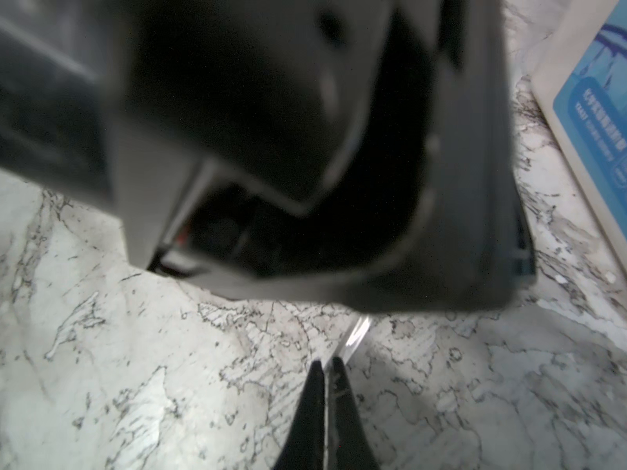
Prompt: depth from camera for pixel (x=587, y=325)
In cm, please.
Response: 11.6

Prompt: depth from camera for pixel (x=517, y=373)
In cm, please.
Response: 11.0

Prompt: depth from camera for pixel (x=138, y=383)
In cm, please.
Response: 12.0

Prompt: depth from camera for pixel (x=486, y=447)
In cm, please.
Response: 10.0

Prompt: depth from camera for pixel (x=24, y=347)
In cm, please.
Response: 13.1

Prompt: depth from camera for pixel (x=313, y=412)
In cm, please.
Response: 7.0

